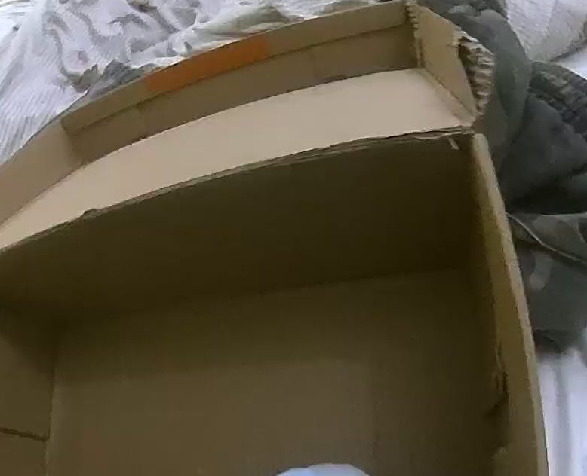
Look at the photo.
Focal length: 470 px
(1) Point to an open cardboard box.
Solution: 223,230
